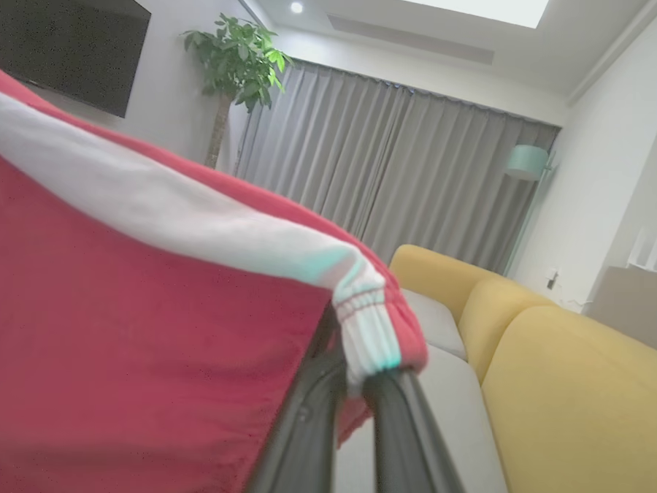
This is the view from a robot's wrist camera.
Which is nearer to us in this shot, the surface at [549, 306] or the yellow sofa at [615, 407]? Tell me briefly. The closer one is the yellow sofa at [615, 407].
Which is nearer to us in this shot, the surface at [476, 190] or the surface at [590, 375]? Tell me briefly. The closer one is the surface at [590, 375].
Which is nearer to us in this shot, the surface at [246, 11] or the surface at [563, 469]? Tell me briefly. The closer one is the surface at [563, 469].
Which is nearer to us in this shot, the surface at [631, 101] or the surface at [368, 42]? Tell me briefly. The closer one is the surface at [631, 101].
Report the point-to-point distance between the surface at [590, 375] and the surface at [246, 11]. I need it in feet. Round it. Tell me briefly. Around 13 feet, point to point.
